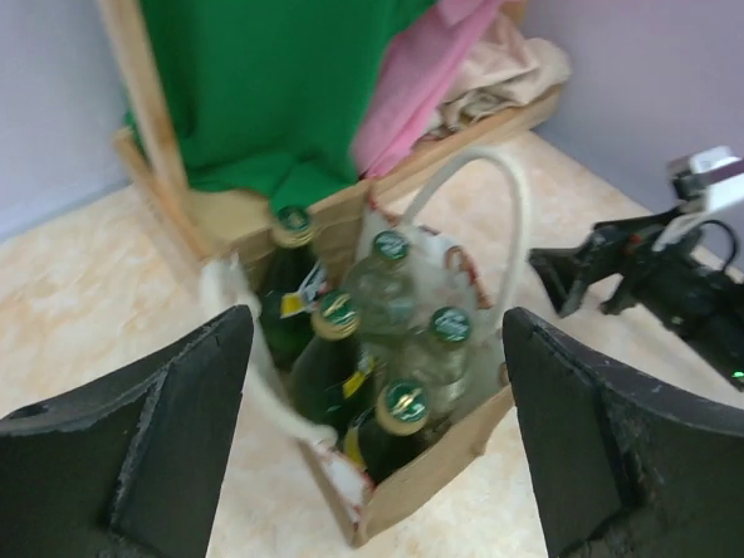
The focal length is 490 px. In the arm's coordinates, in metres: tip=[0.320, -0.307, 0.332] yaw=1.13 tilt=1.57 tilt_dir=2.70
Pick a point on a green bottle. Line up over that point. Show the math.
Green bottle: at (333, 372)
Going straight down, the gripper lands at: (353, 478)
Offset right in the picture ~ -0.015 m
Offset up in the picture ~ 0.072 m
Picture right, in the arm's axes = (cos(yaw), sin(yaw)) = (cos(1.13), sin(1.13)) = (0.427, 0.904)
Picture up, in the arm's axes = (-sin(yaw), cos(yaw)) = (-0.904, 0.427)
Move = offset right * picture right + offset up * picture up = -0.015 * (0.427, 0.904) + 0.072 * (-0.904, 0.427) = (-0.071, 0.017) m
New position = tip + move = (0.320, -0.307) + (-0.071, 0.017) = (0.249, -0.290) m
Distance to move = sqrt((-0.071)**2 + 0.017**2) = 0.073 m
Lined up to begin with (within 0.02 m)? 0.073 >= 0.02, so no
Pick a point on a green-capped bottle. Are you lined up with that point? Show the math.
Green-capped bottle: at (294, 284)
Going straight down, the gripper lands at: (353, 478)
Offset right in the picture ~ -0.049 m
Offset up in the picture ~ 0.138 m
Picture right, in the arm's axes = (cos(yaw), sin(yaw)) = (cos(1.13), sin(1.13)) = (0.427, 0.904)
Picture up, in the arm's axes = (-sin(yaw), cos(yaw)) = (-0.904, 0.427)
Move = offset right * picture right + offset up * picture up = -0.049 * (0.427, 0.904) + 0.138 * (-0.904, 0.427) = (-0.146, 0.015) m
New position = tip + move = (0.320, -0.307) + (-0.146, 0.015) = (0.174, -0.292) m
Distance to move = sqrt((-0.146)**2 + 0.015**2) = 0.147 m
Lined up (within 0.02 m)? 0.147 >= 0.02, so no
